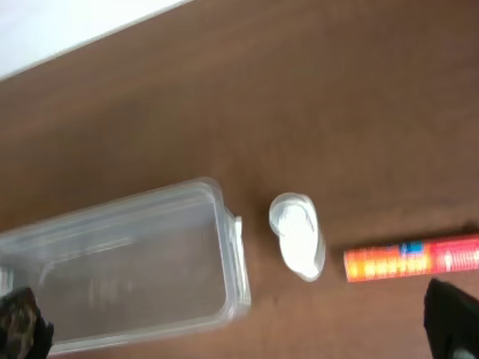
the container @ (129, 265) L/R - Left
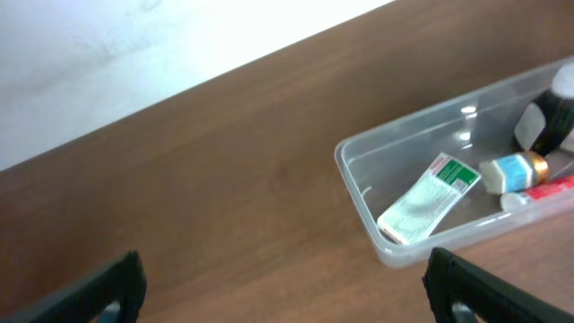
the container @ (463, 126) L/R - Right
